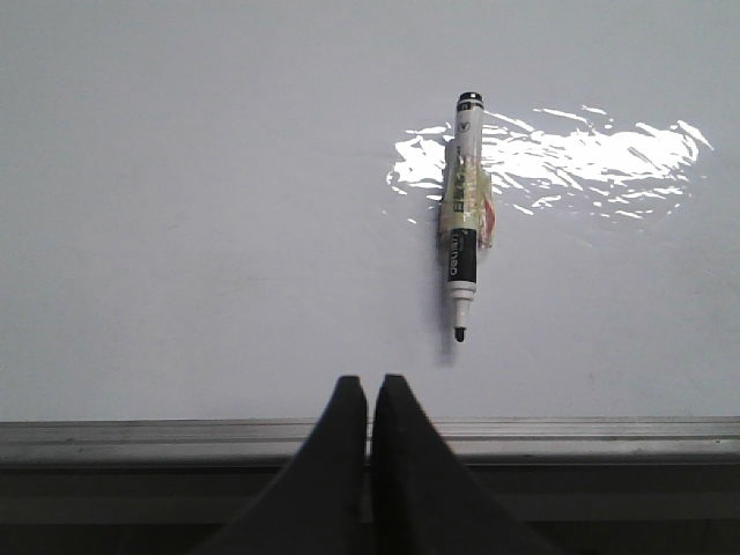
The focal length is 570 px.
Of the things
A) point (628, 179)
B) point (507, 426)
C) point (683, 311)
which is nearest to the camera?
point (507, 426)

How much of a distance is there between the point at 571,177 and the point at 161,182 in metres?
0.235

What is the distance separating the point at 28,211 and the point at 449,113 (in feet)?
0.798

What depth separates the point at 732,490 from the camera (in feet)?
0.941

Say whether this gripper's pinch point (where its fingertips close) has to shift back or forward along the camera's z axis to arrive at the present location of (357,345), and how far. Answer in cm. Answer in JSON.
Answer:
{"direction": "forward", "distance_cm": 18.1}

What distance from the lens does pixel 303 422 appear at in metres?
0.283

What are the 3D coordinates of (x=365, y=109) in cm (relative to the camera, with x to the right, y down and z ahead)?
(-0.3, -8.7, 34.2)

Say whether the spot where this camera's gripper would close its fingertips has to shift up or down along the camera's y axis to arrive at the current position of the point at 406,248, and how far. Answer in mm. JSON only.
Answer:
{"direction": "up", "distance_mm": 37}

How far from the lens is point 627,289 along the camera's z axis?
313mm

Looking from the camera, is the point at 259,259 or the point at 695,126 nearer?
the point at 259,259

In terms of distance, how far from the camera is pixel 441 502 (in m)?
0.072

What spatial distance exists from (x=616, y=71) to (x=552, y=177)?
0.086 meters

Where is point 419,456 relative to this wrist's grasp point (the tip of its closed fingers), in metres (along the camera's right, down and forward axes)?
(0.007, -0.004, -0.034)

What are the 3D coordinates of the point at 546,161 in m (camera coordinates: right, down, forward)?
(0.103, -0.055, 0.335)

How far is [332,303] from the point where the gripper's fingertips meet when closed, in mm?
189

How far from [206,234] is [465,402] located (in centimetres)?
16.5

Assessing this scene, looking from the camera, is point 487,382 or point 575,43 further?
point 575,43

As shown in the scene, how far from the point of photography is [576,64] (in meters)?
0.356

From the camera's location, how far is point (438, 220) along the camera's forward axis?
32.0 centimetres

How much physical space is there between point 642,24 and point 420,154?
171 millimetres

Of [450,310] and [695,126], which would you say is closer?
[450,310]

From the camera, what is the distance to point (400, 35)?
0.359m

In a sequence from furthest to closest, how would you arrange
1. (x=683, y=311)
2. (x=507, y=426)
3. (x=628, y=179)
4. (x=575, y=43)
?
(x=575, y=43) → (x=628, y=179) → (x=683, y=311) → (x=507, y=426)

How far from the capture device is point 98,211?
0.315m

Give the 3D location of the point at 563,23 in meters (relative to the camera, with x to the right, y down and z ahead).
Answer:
(0.122, -0.146, 0.365)

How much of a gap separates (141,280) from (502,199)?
203 mm

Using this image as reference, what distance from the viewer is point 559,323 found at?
0.306 metres
